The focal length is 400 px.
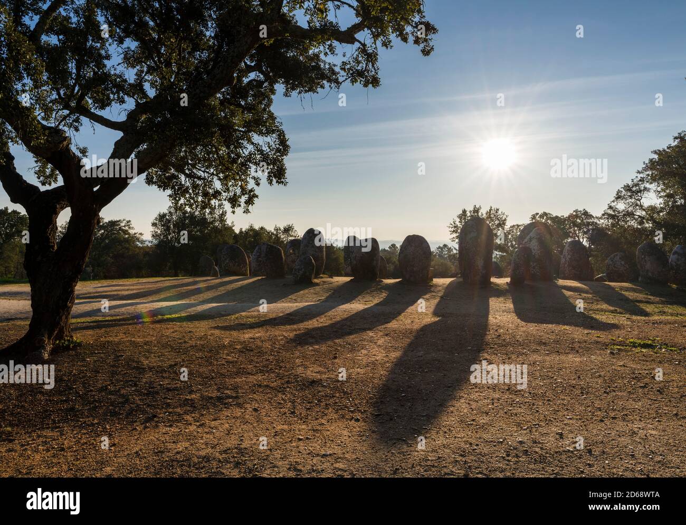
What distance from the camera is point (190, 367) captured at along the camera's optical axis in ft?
28.5

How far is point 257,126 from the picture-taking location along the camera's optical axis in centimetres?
1248

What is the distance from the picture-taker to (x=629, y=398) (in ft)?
22.5

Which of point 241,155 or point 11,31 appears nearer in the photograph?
point 11,31

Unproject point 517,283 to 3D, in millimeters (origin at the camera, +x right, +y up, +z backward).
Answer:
(10064, -1184, -23250)

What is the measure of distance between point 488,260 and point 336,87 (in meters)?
13.9

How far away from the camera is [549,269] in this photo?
25656mm

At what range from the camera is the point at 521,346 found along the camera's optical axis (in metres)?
10.5

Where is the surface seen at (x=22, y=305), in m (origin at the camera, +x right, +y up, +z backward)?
(-14.02, -1.90, -17.70)

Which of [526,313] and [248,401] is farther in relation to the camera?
[526,313]

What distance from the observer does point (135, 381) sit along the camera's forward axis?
7773 mm

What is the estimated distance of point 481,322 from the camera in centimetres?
1401

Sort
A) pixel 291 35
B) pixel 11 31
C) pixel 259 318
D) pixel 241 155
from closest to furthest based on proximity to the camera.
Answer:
pixel 11 31 < pixel 291 35 < pixel 241 155 < pixel 259 318

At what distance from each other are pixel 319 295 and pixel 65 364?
43.9ft

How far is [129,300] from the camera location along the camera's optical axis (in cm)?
2028

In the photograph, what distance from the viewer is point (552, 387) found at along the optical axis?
751cm

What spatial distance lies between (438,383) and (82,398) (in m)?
6.45

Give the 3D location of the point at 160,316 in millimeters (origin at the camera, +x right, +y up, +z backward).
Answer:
(-6967, -2051, -15398)

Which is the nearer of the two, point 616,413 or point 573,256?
point 616,413

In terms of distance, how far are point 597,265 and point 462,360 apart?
44.2 meters

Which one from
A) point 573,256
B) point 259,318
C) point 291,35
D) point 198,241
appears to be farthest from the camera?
point 198,241

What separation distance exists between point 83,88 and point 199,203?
14.4 ft
